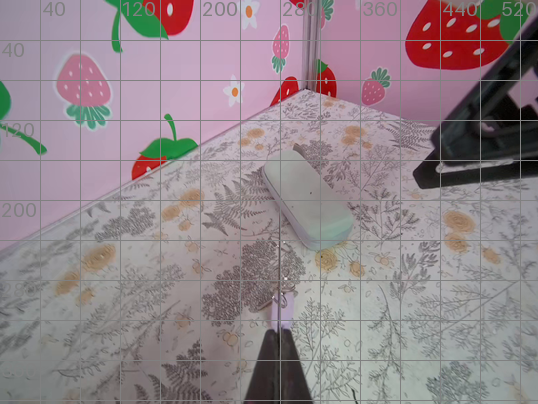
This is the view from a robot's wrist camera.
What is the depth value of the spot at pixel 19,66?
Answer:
about 31.0 centimetres
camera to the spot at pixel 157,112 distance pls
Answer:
about 44.9 centimetres
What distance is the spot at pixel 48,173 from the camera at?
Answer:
about 36.8 centimetres
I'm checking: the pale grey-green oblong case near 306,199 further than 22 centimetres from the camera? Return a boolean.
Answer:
true
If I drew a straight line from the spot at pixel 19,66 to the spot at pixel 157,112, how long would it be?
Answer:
about 17.5 centimetres
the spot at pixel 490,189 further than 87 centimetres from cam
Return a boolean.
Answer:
false
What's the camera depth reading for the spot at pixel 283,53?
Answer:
about 61.1 centimetres
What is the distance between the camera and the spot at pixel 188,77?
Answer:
about 46.2 centimetres
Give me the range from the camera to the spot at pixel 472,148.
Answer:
about 8.3 centimetres
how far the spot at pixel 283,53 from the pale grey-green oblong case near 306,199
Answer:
about 47.8 centimetres
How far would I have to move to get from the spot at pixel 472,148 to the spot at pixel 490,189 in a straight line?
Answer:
about 38.8 centimetres
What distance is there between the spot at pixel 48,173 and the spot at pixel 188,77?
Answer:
about 27.9 centimetres
